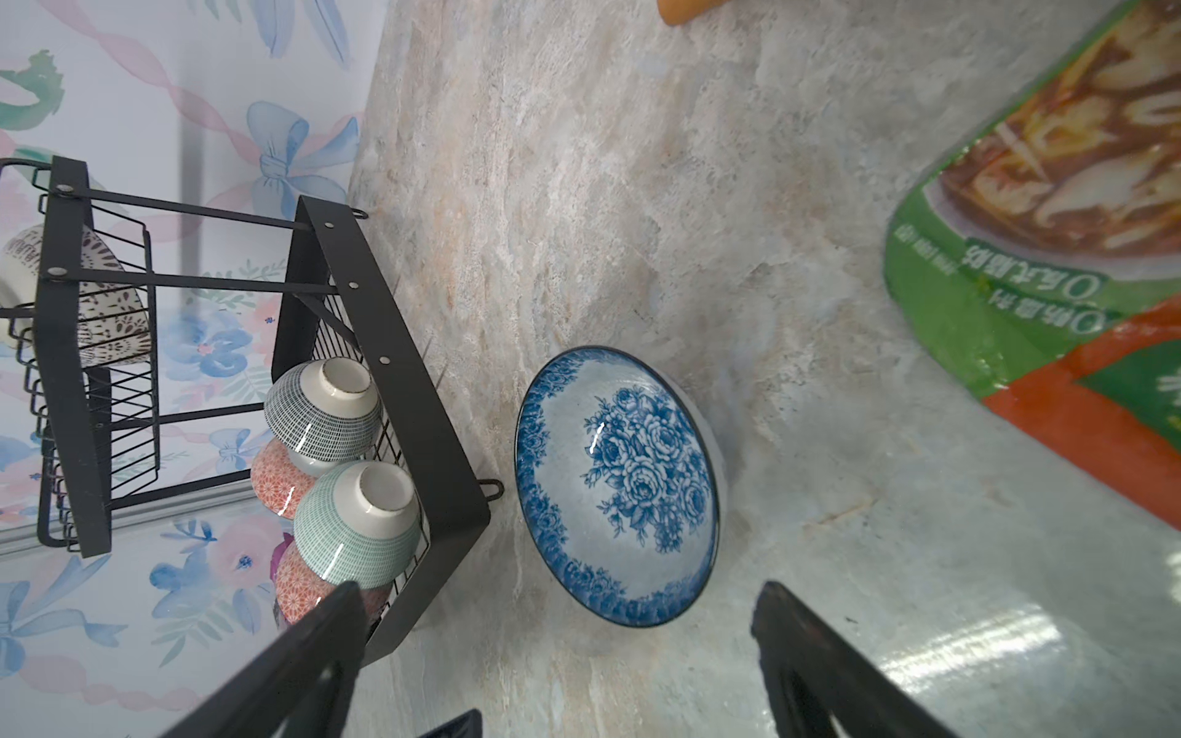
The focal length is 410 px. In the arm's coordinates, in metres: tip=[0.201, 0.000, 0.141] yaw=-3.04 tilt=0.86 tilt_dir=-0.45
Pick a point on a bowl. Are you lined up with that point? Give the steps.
Bowl: at (617, 486)
Where the gripper would land if it went straight down: (721, 509)
Offset right in the image: about -0.081 m
Offset up in the image: about -0.021 m, ignoring height (the point only appears above the landing spot because of the viewpoint)
Image right, in the arm's axes = (cos(yaw), sin(yaw)) = (cos(-3.04), sin(-3.04)) = (-0.995, -0.101)
Image up, in the arm's axes = (-sin(yaw), cos(yaw)) = (0.101, -0.995)
Move = offset right * image right + offset up * image up = -0.081 * (-0.995, -0.101) + (-0.021) * (0.101, -0.995) = (0.078, 0.029) m
New position = tip + move = (0.201, 0.000) + (0.078, 0.029) = (0.279, 0.029) m
Length of the move = sqrt(0.078^2 + 0.029^2) = 0.083 m
Lined up (within 0.02 m)? 0.083 >= 0.02, so no
